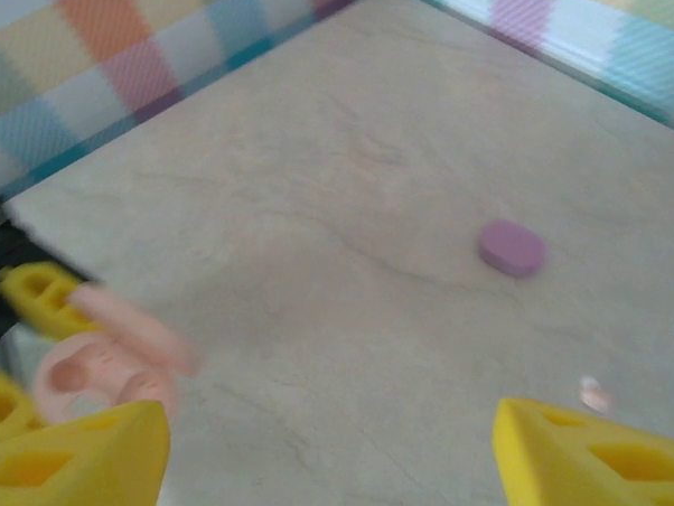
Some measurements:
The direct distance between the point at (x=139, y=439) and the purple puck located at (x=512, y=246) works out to 38 centimeters.
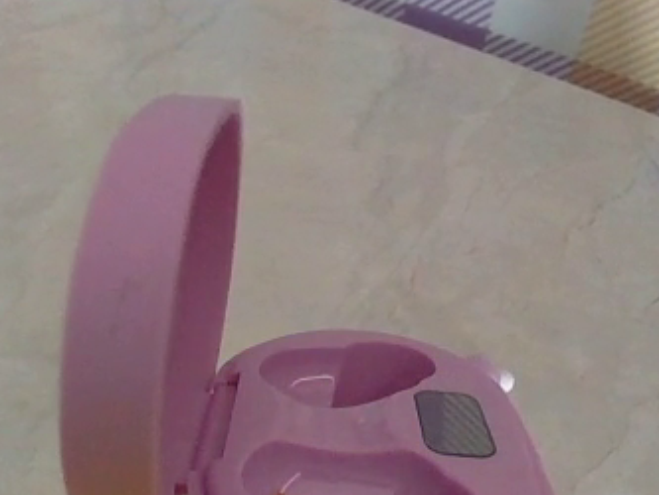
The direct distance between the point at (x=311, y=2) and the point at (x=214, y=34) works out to 12 centimeters.
